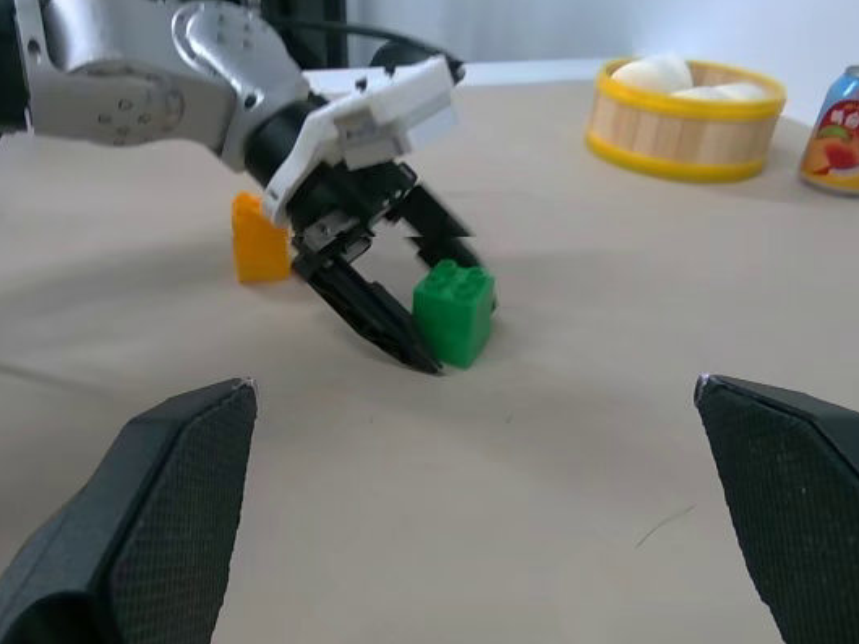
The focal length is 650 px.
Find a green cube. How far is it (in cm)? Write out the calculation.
Position in the image: (451, 296)
Opposite edges: (446, 362), (457, 267)
Span in the image = sqrt((457 - 446)^2 + (362 - 267)^2) = 96 px
Actual span: about 4.5 cm
Depth = focal length * actual span / span in the image = 650 * 4.5 / 96 = 30.5 cm
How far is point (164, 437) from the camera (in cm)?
7.2
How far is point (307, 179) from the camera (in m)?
0.282
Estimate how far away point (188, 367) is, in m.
0.295
